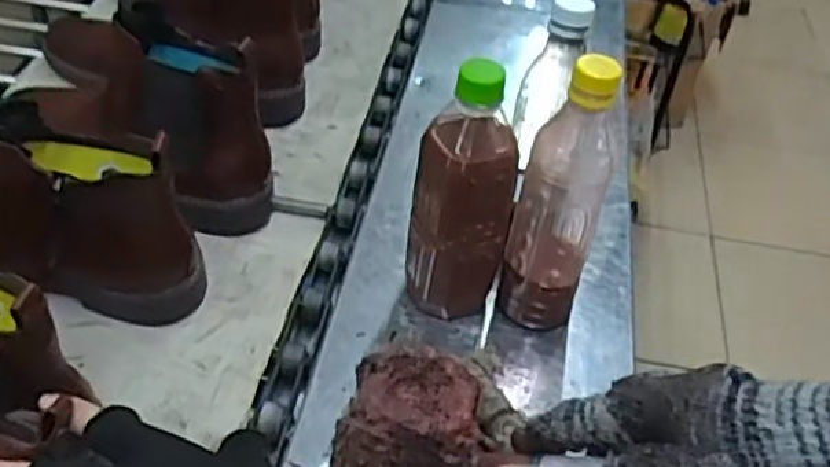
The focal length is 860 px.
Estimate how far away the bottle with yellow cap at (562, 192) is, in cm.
60.1
